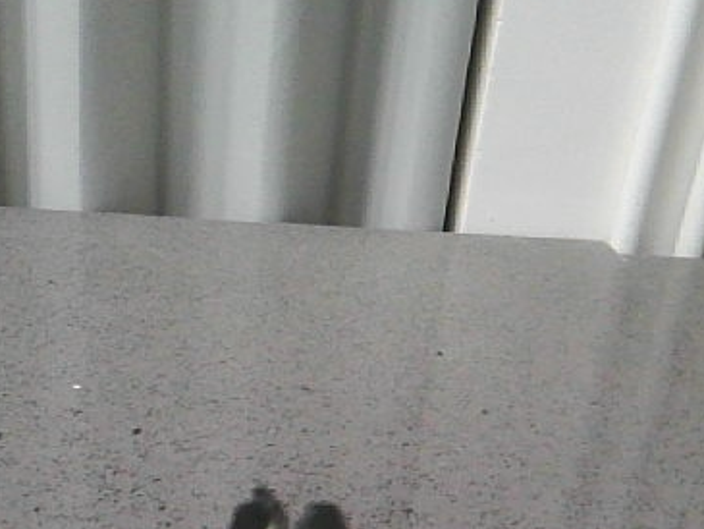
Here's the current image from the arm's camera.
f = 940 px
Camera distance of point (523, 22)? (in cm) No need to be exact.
66 cm
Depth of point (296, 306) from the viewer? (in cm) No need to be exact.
56 cm
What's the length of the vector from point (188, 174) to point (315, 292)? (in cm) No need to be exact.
17 cm
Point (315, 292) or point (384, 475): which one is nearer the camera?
Point (384, 475)
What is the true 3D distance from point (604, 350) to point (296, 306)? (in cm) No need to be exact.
18 cm
